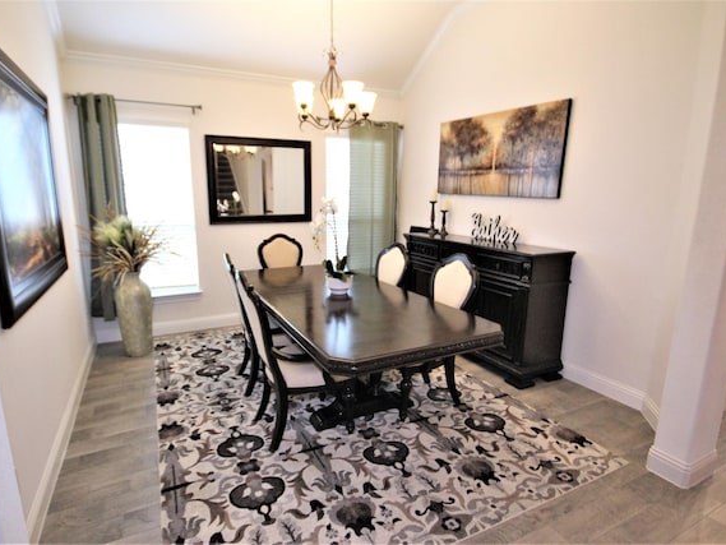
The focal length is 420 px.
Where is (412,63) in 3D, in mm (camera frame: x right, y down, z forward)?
(557, -2359, 4698)

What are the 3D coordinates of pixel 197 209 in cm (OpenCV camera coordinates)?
(-173, -65, 428)

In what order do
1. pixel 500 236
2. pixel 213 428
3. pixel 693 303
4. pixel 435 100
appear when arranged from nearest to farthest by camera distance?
pixel 693 303
pixel 213 428
pixel 500 236
pixel 435 100

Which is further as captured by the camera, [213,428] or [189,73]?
[189,73]

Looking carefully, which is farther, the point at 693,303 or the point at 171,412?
the point at 171,412

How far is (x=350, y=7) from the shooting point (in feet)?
12.0

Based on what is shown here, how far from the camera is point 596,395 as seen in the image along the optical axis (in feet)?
10.5

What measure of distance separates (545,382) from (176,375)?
2.99 meters

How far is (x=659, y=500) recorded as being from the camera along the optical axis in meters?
2.10

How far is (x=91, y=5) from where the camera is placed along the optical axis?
3181 millimetres

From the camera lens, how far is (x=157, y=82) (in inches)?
155

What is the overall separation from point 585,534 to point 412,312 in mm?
1326

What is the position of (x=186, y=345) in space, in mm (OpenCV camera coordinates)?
(-1719, 710, 4011)

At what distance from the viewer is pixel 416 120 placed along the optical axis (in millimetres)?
4942

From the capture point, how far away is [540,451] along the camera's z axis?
2.47 meters

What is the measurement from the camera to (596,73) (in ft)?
9.98

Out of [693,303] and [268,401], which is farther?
[268,401]

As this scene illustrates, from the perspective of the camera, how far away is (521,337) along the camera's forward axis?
128 inches

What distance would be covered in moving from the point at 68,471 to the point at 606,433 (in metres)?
3.16

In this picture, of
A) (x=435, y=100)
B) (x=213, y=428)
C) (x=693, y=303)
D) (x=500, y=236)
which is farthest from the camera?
(x=435, y=100)

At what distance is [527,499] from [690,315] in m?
1.23

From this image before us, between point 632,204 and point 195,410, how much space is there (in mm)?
3321

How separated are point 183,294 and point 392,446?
2.91 metres
